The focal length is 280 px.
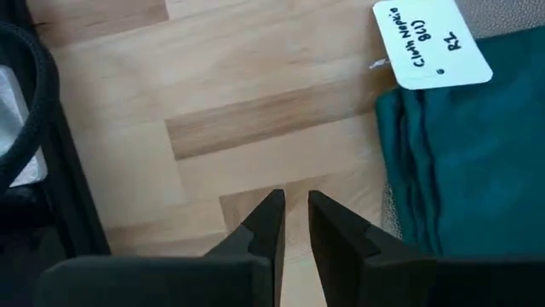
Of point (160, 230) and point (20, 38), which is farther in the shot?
point (160, 230)

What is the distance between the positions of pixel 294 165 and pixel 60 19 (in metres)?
0.133

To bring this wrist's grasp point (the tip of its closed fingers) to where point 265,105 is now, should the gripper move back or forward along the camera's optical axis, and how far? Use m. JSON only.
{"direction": "forward", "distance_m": 0.024}

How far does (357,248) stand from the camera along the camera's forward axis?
0.204 feet

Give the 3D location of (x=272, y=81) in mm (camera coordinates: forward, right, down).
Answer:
(132, -1, -36)

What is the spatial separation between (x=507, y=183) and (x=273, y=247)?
0.132 metres

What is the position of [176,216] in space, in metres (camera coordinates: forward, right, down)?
(0.144, -0.051, 0.031)

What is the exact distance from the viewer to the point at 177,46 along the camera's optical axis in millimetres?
131

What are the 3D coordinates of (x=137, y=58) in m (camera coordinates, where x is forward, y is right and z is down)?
(0.132, -0.066, -0.047)

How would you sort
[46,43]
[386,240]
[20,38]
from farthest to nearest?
[46,43], [20,38], [386,240]

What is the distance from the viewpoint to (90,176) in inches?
5.59

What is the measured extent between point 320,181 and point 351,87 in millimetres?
48

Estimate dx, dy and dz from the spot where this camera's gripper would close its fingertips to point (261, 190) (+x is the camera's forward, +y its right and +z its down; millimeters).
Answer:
(31, -17, -2)

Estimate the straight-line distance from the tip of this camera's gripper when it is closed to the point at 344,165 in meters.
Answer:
0.040

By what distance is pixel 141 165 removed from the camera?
5.53 inches

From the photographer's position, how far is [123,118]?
0.449ft

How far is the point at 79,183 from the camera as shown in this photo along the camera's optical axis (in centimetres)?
13.6

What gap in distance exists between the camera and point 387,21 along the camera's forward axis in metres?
0.123

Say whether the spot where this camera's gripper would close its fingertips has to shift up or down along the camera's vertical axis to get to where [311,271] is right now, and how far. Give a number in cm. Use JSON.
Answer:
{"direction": "down", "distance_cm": 4.3}

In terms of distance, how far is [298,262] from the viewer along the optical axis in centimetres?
14.6

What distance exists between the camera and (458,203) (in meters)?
0.133

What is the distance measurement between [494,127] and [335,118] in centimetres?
7.3

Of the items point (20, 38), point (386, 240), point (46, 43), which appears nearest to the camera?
point (386, 240)

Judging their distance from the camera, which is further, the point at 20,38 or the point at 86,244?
the point at 86,244

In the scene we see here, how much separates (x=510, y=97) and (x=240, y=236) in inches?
5.43

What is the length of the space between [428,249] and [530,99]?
84 mm
